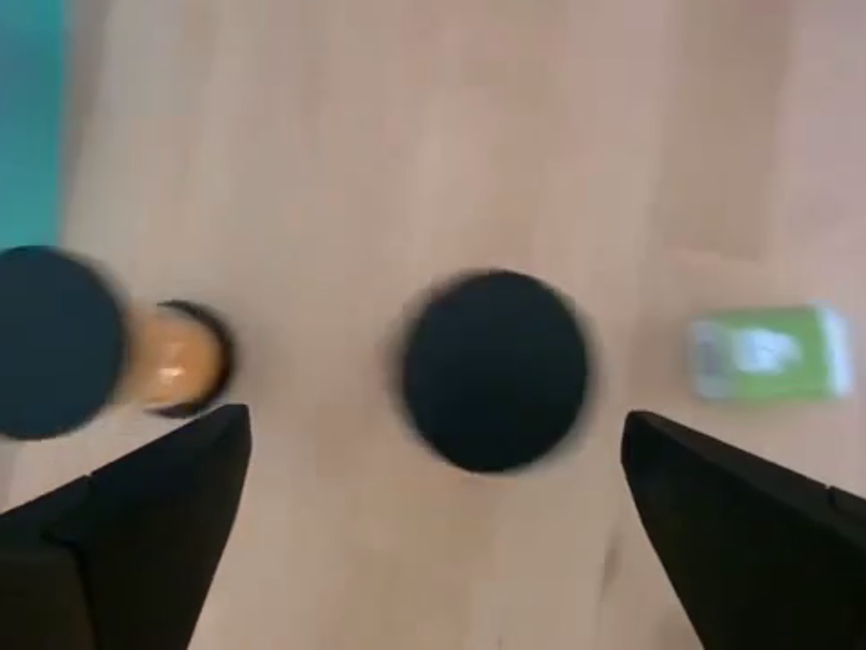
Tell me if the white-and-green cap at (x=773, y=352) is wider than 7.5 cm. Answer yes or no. no
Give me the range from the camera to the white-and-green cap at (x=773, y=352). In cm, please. 19.2 cm
